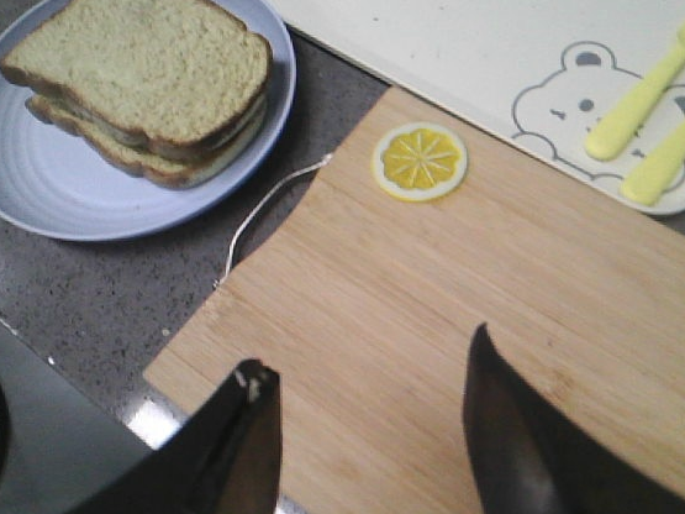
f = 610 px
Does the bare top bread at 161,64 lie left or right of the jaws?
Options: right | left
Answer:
left
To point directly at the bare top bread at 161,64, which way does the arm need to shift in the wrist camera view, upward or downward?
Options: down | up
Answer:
up
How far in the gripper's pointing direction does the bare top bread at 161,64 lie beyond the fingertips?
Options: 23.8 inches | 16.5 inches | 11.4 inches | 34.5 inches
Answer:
11.4 inches
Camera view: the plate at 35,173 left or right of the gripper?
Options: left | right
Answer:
left
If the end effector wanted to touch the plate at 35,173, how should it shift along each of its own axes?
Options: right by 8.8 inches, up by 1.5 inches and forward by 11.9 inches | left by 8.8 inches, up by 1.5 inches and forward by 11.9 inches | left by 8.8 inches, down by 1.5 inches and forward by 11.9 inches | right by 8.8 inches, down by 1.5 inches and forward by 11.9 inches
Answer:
left by 8.8 inches, down by 1.5 inches and forward by 11.9 inches
